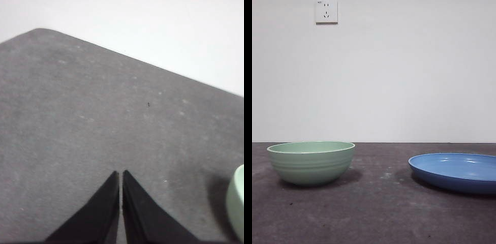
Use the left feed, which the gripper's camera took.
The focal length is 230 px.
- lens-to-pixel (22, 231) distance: 7.9 inches.
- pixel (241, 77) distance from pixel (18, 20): 26.5 inches.
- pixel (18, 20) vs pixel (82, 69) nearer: Pixel (82, 69).
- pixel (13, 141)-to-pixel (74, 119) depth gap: 2.9 inches.
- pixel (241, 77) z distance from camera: 27.5 inches.
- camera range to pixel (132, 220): 3.4 inches.
